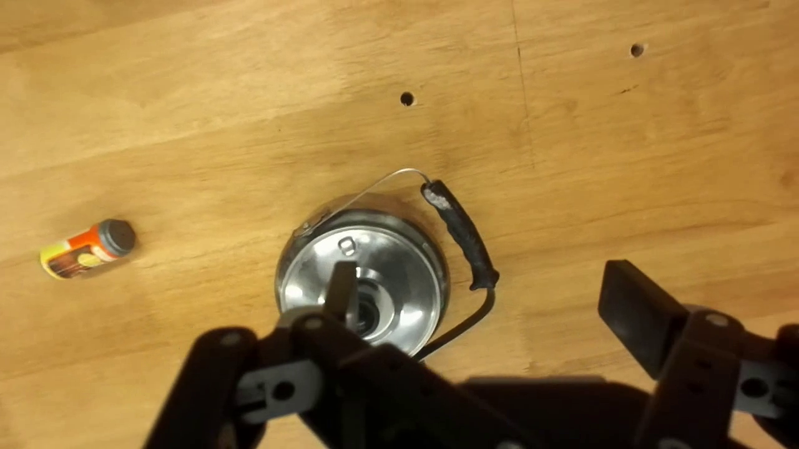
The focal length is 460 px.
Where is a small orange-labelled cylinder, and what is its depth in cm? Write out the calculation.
Location: (88, 248)
Edge pixels: (81, 233), (96, 267)
Span in pixels = √((96 − 81)² + (267 − 233)²) = 37 px
True span ≈ 2.5 cm
Depth = focal length × true span ÷ span in pixels = 460 × 2.5 ÷ 37 = 31.1 cm
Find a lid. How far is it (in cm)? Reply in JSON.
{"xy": [399, 269], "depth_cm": 26.9}
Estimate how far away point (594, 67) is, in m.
0.317
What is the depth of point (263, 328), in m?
0.362
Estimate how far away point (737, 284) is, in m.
0.357
